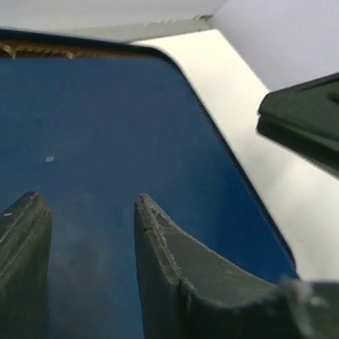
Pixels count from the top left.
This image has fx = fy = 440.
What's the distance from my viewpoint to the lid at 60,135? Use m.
0.194 meters

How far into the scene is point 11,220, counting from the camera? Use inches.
4.3 inches

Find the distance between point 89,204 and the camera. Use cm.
18.8 centimeters

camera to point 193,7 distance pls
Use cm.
55.6 centimeters

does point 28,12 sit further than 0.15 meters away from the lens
yes

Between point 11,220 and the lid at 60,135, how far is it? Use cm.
9.1 centimeters

